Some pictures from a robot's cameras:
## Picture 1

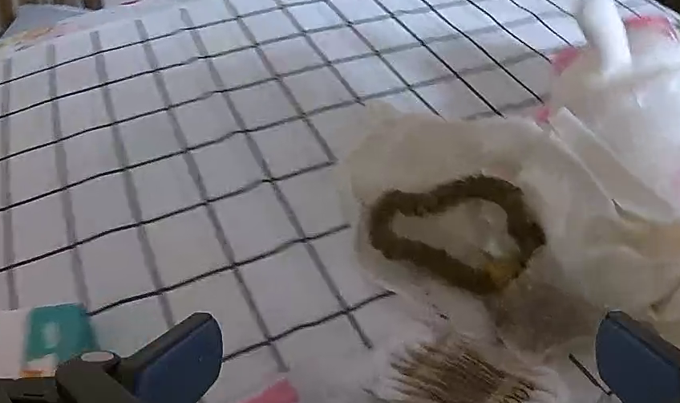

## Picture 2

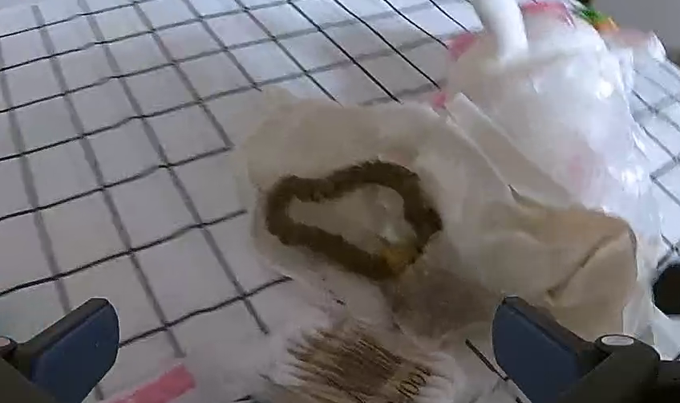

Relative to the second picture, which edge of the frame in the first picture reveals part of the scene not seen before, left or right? left
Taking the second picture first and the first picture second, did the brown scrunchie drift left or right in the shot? right
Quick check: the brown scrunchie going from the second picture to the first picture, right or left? right
